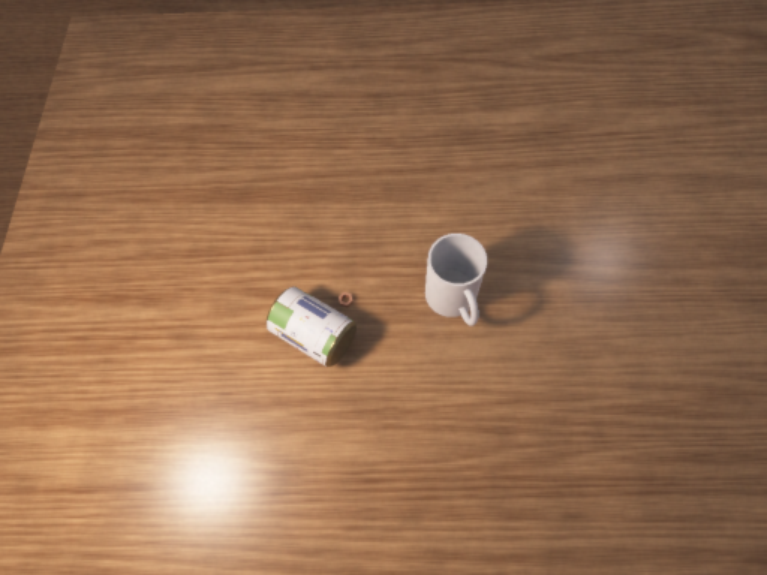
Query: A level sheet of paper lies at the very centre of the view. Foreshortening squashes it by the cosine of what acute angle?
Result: 24 degrees
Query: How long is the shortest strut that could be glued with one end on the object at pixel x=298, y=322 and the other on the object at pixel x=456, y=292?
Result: 11 cm
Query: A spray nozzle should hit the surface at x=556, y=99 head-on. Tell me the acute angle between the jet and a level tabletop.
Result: 90 degrees
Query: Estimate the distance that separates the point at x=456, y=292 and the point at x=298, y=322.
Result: 22 cm
